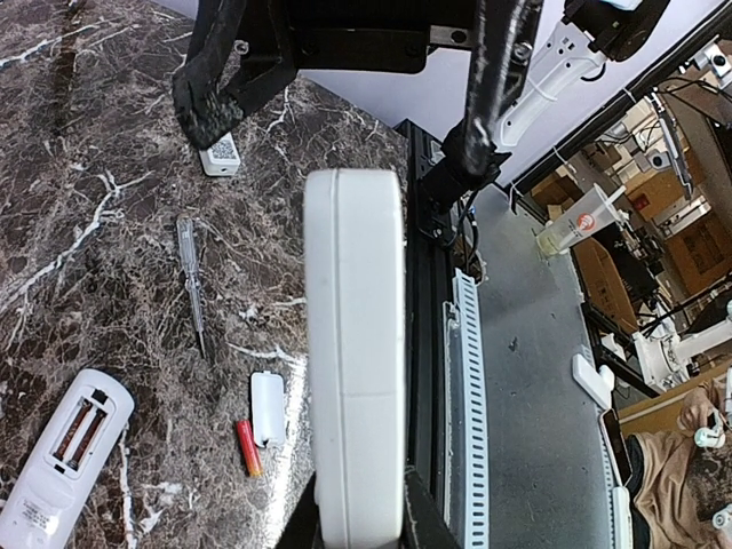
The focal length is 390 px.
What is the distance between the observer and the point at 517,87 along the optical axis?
0.114 meters

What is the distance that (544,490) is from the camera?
42.1 centimetres

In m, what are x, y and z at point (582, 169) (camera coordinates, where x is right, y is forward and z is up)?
(2.563, 3.830, 1.204)

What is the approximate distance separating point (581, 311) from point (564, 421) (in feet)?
1.090

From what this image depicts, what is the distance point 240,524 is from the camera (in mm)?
235

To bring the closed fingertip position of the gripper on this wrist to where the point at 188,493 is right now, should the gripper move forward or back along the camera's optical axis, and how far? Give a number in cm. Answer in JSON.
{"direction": "forward", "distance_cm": 13.4}

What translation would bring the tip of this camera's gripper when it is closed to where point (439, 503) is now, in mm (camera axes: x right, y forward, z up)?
(78, 238, -166)

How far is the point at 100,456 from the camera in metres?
0.195

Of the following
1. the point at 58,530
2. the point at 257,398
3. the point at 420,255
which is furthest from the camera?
the point at 420,255

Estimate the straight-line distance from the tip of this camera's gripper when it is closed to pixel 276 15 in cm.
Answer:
15.0

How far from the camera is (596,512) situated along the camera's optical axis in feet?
1.517

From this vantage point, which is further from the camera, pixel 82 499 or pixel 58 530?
pixel 82 499

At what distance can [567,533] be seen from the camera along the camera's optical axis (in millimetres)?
405

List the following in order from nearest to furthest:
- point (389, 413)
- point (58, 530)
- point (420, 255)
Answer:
point (389, 413)
point (58, 530)
point (420, 255)

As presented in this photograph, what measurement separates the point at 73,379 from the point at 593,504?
685mm

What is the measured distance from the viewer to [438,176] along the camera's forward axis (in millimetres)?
558

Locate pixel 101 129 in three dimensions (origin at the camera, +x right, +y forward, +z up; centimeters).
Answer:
(-26.1, 32.5, 15.0)

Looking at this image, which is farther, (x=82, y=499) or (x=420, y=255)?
(x=420, y=255)

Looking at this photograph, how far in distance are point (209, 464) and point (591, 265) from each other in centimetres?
230.1

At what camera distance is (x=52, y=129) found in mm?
288

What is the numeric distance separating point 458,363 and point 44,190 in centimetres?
46.9

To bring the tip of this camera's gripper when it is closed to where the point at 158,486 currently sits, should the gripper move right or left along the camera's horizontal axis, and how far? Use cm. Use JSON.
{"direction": "left", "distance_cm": 13.7}

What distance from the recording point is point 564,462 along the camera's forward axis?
47.3 centimetres

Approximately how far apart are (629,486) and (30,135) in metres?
1.176

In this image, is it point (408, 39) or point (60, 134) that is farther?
point (60, 134)

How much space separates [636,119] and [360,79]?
0.572m

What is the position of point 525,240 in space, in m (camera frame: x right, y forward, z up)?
(0.345, 0.749, 0.073)
